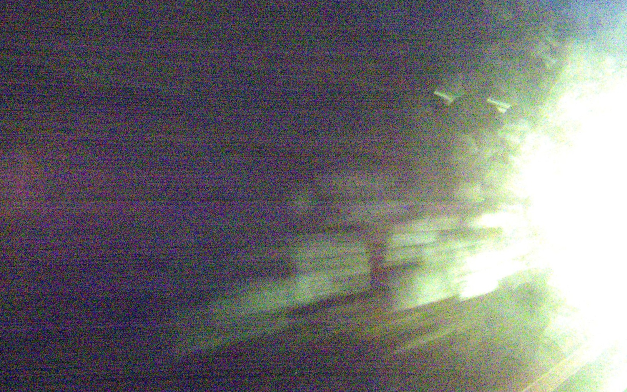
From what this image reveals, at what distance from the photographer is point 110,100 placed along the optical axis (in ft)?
9.50

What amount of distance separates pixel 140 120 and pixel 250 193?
1.06 metres

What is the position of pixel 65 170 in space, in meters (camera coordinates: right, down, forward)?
(-1.64, -0.16, 2.61)

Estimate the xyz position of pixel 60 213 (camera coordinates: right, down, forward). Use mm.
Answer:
(-1692, 115, 2635)

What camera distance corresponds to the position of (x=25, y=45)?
2731mm

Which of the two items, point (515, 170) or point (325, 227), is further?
point (515, 170)

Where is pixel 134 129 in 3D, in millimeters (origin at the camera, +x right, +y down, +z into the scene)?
(-1383, -492, 3026)

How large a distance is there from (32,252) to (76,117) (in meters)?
1.00

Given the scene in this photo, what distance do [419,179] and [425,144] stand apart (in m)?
0.53

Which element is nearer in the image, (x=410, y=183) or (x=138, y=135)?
(x=138, y=135)

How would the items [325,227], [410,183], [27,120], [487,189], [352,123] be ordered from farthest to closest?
[487,189] > [410,183] > [352,123] > [325,227] > [27,120]

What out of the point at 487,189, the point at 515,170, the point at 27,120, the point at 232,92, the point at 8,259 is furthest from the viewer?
the point at 515,170

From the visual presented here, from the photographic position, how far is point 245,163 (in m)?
3.48

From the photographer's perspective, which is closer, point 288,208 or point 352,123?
point 288,208

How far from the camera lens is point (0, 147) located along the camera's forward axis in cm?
242

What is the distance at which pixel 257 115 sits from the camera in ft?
12.1

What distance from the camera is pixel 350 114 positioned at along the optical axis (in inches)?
178

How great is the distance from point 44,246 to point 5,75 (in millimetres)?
1134

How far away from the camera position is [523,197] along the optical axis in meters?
6.80

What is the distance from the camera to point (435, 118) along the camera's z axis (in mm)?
5763

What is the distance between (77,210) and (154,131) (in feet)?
2.81

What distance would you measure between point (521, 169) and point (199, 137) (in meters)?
6.27

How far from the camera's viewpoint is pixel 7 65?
8.48ft
